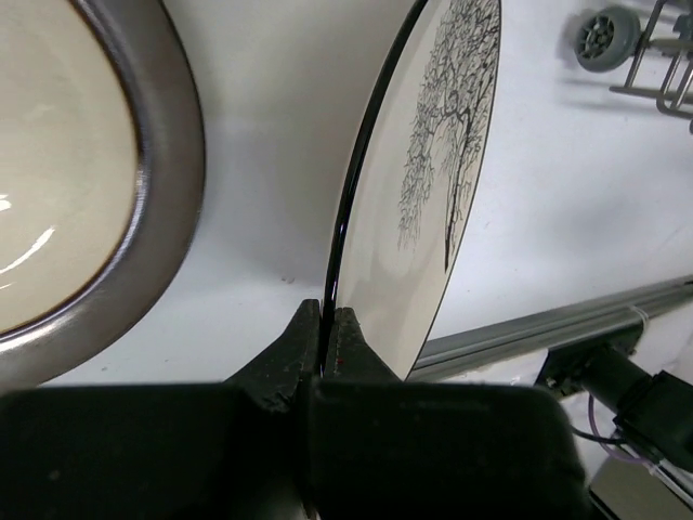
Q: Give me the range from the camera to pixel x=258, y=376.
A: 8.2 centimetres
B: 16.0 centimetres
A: A
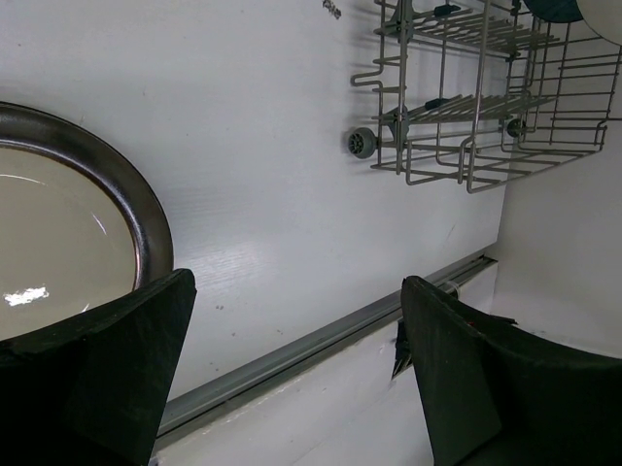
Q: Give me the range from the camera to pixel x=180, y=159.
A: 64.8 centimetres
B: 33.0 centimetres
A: B
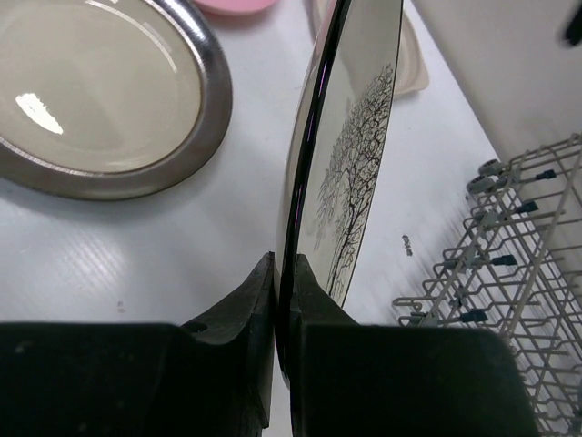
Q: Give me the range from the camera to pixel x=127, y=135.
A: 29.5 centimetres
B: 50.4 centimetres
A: A
